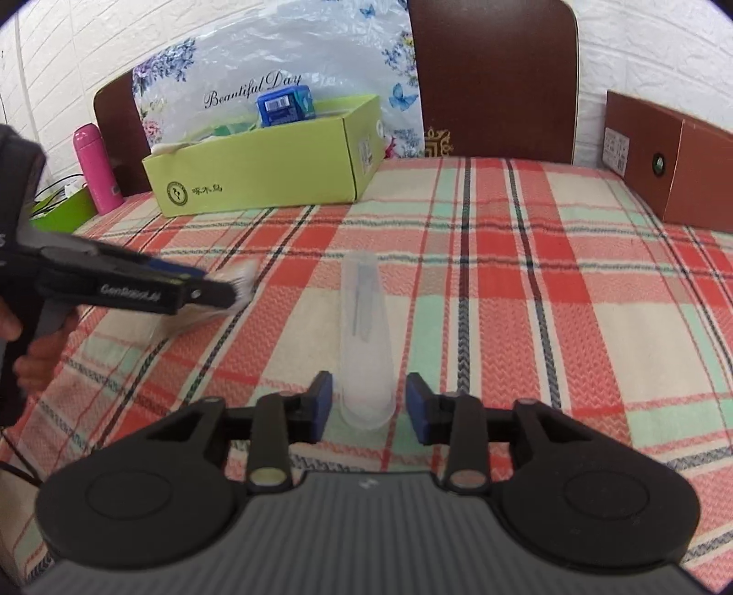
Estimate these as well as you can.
<question>The floral plastic bag at pixel (257,69) is further than point (347,500) by how much, in cm?</question>
<answer>Estimated 33.7 centimeters.</answer>
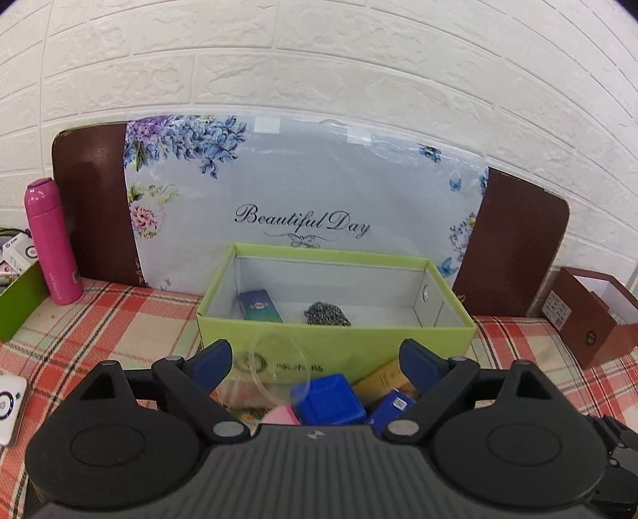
<question>The floral board at pixel (303,200) is further than the light green open box at pixel (439,339) by how much, in cm?</question>
<answer>Estimated 8.6 centimeters.</answer>
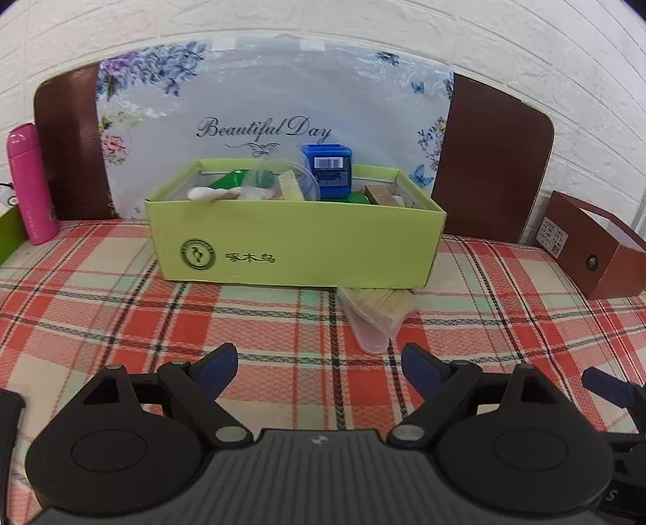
<question>The barcode at pixel (329,162) is further than point (159,247) by how much, in cm?</question>
<answer>Estimated 4.8 centimeters.</answer>
